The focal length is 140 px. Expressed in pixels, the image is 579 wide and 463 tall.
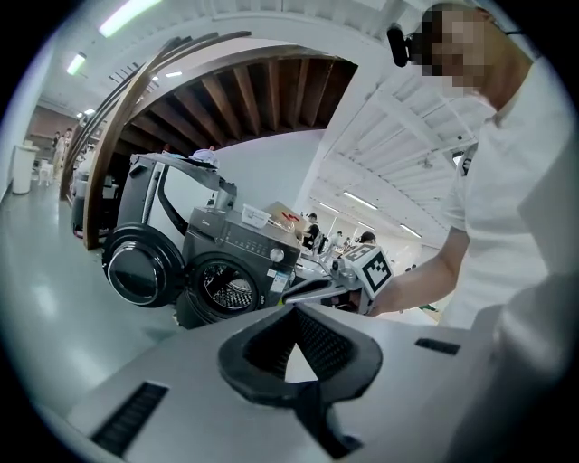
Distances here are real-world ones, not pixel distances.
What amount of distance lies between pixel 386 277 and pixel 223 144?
244.1cm

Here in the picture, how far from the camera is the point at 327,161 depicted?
269.1 centimetres

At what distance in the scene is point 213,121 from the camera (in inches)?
52.06

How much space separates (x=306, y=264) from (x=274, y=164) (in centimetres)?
151.3

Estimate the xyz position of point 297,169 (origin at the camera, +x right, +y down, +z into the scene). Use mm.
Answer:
(111, -958, 1990)

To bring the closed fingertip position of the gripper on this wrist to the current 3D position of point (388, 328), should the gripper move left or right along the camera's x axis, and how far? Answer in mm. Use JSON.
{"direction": "right", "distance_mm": 49}

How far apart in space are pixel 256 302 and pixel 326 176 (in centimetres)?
370.1

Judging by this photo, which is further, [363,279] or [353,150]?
[353,150]

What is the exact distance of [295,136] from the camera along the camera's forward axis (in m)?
1.883

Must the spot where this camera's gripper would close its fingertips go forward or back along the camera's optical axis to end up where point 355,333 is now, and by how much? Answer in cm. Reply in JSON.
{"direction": "back", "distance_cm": 5.0}

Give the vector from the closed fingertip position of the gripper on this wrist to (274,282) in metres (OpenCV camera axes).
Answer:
(-0.085, 0.203, 0.557)

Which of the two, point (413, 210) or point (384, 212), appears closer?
point (413, 210)

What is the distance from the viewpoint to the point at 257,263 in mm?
644

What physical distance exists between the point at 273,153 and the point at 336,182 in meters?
2.353

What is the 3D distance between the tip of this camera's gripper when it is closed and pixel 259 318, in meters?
0.040

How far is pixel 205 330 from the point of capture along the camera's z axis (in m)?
0.063

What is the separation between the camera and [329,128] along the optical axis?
1.601m

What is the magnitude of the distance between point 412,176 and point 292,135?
2249 mm

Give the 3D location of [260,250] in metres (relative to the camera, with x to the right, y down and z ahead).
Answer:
(-0.141, 0.086, 0.636)

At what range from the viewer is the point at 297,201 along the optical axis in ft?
6.894

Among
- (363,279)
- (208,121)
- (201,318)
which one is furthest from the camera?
(208,121)

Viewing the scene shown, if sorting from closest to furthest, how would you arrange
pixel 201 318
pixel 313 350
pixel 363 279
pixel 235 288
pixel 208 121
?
pixel 313 350 → pixel 363 279 → pixel 201 318 → pixel 235 288 → pixel 208 121

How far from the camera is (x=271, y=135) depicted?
1.821m

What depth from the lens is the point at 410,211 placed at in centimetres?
296.1

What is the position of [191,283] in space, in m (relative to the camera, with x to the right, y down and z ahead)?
(-0.566, 0.297, 0.663)

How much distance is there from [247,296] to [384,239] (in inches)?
239.03

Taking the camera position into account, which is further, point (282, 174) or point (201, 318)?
point (282, 174)
